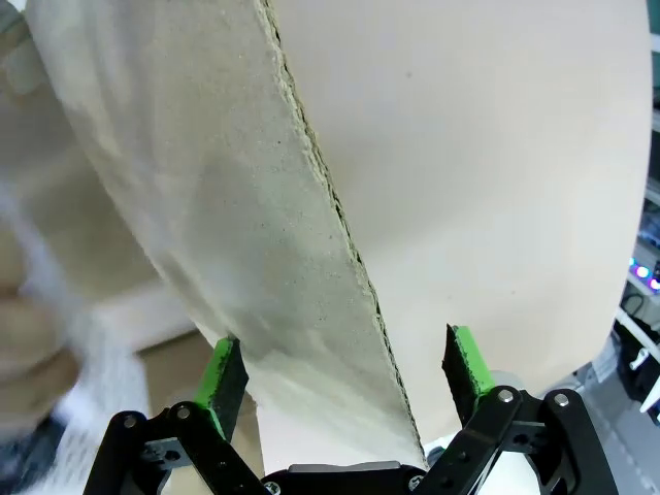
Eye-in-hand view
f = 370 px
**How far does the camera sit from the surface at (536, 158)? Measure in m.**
0.287 m

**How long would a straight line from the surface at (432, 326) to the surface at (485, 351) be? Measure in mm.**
100 mm

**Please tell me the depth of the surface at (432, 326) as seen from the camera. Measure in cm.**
36.2 cm

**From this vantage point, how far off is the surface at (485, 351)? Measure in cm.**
40.7 cm

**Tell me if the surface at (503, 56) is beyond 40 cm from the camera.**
no

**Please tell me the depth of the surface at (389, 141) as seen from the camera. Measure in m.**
0.257 m

